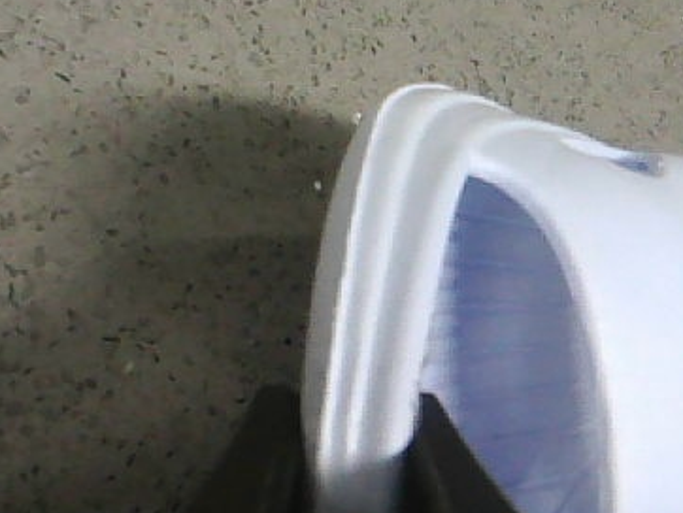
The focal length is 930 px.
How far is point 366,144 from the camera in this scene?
0.442ft

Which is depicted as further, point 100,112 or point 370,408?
point 100,112

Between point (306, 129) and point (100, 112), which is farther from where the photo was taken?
point (306, 129)

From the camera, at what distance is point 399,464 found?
0.099m

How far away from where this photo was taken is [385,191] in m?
0.127

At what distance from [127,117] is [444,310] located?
0.268 ft

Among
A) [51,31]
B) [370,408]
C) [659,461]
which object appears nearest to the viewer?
[370,408]

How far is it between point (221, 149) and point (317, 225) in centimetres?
3.1

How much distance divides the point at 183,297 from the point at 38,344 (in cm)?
3.3

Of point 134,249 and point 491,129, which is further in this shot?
point 134,249

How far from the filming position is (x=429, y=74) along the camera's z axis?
26.8cm

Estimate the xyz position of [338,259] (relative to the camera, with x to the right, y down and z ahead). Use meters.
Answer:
(0.000, 0.000, 0.119)

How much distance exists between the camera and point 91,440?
183 millimetres

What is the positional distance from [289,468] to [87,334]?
0.104m

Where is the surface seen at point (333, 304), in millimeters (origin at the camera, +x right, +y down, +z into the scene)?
(-1, 6, 113)

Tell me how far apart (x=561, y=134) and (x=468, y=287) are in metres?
0.033

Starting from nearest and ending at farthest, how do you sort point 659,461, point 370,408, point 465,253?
point 370,408
point 659,461
point 465,253

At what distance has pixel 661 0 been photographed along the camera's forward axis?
36.3 centimetres

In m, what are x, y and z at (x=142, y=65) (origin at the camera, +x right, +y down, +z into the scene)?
(-0.045, -0.043, 0.208)

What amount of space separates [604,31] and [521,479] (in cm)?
21.6

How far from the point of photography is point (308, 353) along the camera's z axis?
0.116m

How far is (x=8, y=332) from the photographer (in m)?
0.177

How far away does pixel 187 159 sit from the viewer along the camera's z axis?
0.210 metres
